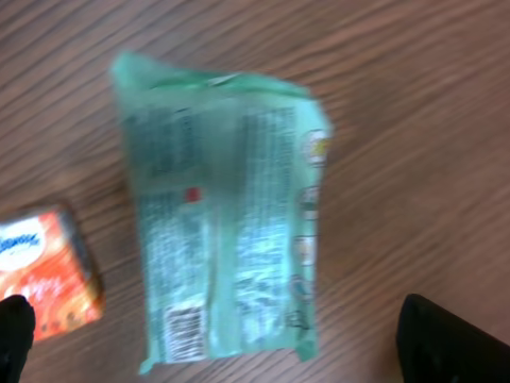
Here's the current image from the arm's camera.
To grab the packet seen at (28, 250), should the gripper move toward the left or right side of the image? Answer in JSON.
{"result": "left"}
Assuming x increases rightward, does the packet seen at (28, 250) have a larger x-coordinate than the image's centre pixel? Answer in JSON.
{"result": "no"}
